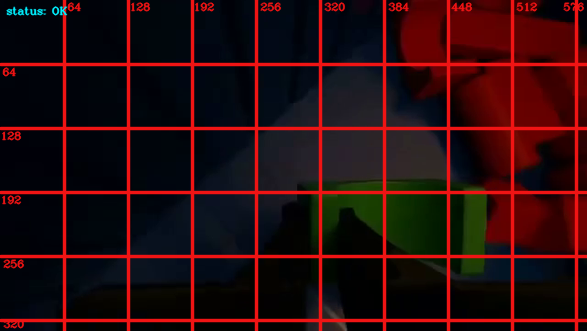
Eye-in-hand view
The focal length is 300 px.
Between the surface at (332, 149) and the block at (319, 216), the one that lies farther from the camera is the surface at (332, 149).
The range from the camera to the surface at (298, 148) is 7.8 inches.
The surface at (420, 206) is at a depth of 4.6 inches.
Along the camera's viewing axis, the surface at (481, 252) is 3.9 inches out.
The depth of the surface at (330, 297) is 6.9 inches.
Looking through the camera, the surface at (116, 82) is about 3.1 inches away.
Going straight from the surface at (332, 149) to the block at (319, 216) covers 4.4 inches.
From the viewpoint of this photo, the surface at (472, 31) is 8.2 inches away.
